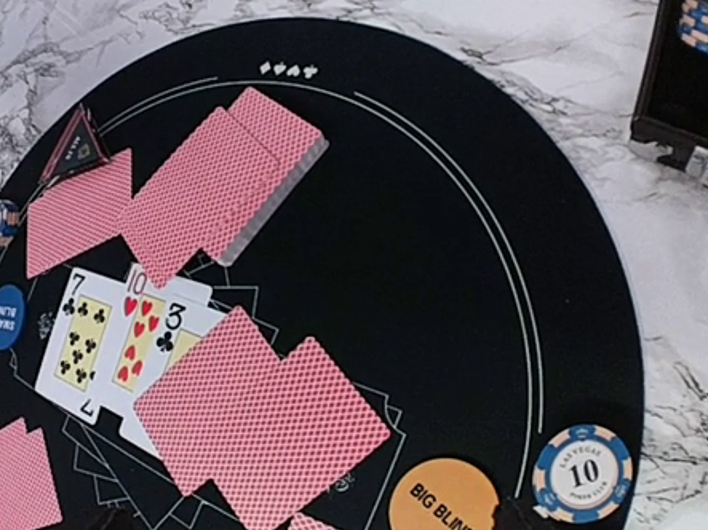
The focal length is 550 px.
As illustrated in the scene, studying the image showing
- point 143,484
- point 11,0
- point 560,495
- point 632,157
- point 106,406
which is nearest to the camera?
point 560,495

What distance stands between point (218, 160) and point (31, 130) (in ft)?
0.75

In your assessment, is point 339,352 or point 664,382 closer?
point 664,382

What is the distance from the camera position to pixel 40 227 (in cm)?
35.5

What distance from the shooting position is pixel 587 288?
23.3 cm

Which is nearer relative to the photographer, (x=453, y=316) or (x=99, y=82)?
(x=453, y=316)

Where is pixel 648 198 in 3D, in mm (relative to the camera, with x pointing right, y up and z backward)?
(140, 31, -236)

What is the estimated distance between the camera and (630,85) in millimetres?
254

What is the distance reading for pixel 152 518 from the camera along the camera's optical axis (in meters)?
0.27

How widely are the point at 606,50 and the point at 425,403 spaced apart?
20.7 cm

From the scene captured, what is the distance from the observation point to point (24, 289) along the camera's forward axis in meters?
0.34

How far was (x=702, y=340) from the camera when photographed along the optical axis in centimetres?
21.2

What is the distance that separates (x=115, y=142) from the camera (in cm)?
35.3

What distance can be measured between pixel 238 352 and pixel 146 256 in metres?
0.08

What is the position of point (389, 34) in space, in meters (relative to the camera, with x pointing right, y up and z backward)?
(0.022, 0.136, -0.306)

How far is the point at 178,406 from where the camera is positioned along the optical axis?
27.8 centimetres

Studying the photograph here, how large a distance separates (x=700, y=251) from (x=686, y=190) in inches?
1.20

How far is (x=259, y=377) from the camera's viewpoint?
0.883 ft

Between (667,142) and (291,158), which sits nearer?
(667,142)

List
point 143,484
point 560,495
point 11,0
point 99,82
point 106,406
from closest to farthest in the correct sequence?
point 560,495 → point 143,484 → point 106,406 → point 99,82 → point 11,0

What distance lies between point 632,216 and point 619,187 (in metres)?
0.02

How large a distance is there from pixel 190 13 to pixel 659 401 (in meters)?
0.39

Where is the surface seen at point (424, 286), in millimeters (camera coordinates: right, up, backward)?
(33, -10, -257)
